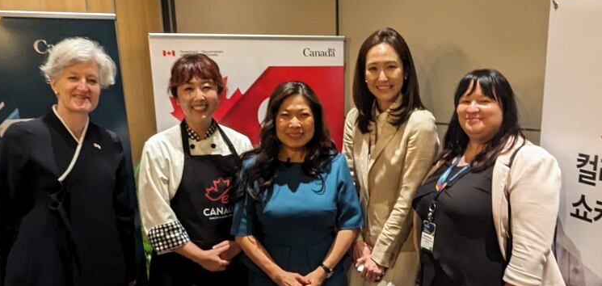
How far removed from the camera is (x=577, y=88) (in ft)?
5.07

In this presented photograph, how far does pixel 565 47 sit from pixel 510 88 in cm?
30

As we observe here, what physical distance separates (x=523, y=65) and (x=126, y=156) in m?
2.05

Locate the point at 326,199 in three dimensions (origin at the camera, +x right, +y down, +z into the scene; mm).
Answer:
(108, 238, 1702)

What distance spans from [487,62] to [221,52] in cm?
159

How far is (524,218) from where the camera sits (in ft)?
4.54

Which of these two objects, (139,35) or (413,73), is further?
(139,35)

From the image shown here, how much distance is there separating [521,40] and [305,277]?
1.51m

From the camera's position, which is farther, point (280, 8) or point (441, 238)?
point (280, 8)

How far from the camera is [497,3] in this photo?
2.06 metres

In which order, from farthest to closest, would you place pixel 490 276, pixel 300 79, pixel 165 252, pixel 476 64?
pixel 300 79, pixel 476 64, pixel 165 252, pixel 490 276

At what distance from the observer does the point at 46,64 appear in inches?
73.8

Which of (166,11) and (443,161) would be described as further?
(166,11)

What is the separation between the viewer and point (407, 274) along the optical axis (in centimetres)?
189

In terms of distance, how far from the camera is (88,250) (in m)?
1.77

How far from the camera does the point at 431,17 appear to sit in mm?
2436

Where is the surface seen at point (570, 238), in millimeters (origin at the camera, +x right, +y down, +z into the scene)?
(1059, 377, 1616)

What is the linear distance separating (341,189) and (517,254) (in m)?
0.69

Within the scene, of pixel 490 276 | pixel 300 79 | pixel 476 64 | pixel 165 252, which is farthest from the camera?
pixel 300 79

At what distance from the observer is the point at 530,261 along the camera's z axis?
1.38 metres

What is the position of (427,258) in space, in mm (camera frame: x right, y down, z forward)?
(518, 476, 1681)

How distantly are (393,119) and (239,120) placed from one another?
125 centimetres

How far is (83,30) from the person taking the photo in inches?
78.2
